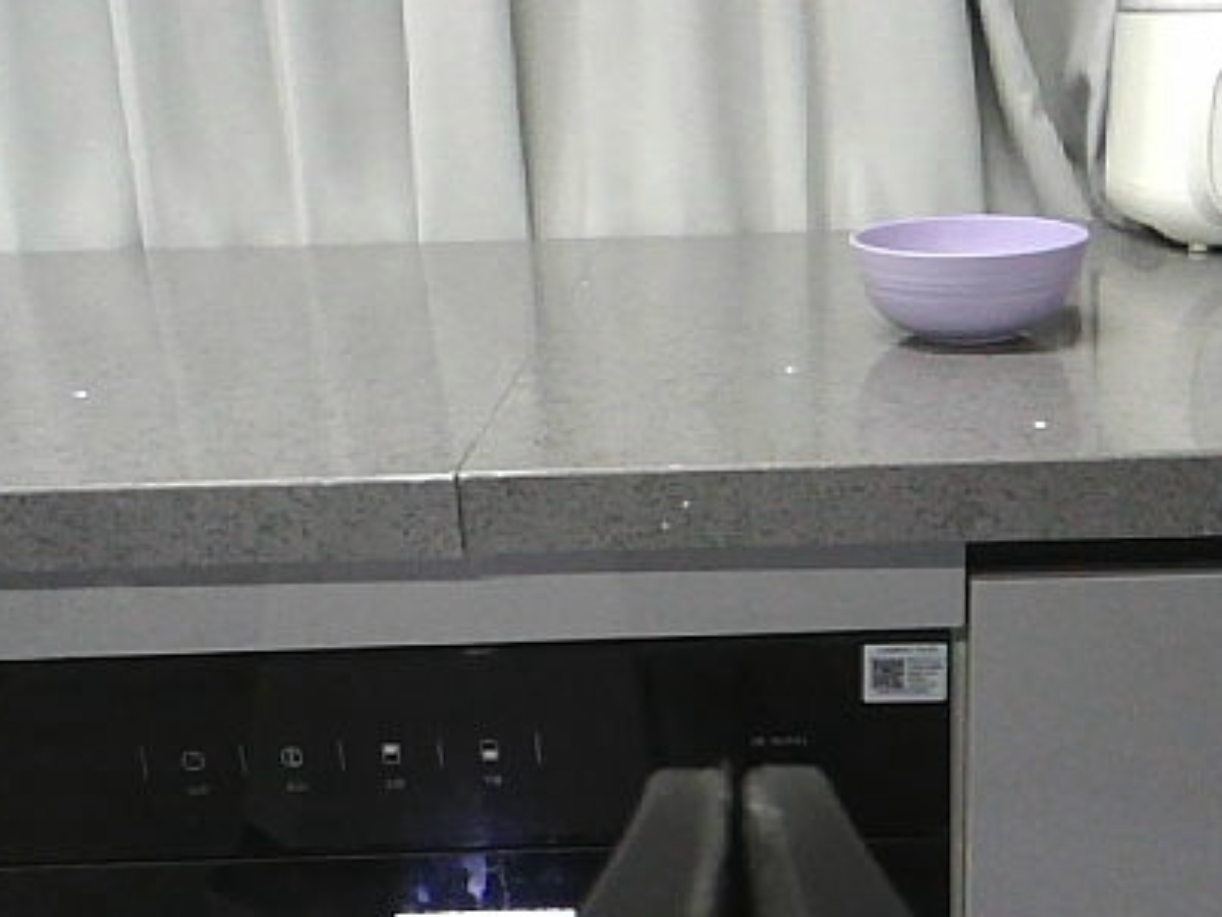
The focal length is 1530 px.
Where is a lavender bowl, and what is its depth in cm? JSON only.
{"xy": [957, 276], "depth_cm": 82.1}
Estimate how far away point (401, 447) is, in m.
0.722
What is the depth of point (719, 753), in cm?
74.1
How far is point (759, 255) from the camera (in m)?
1.183
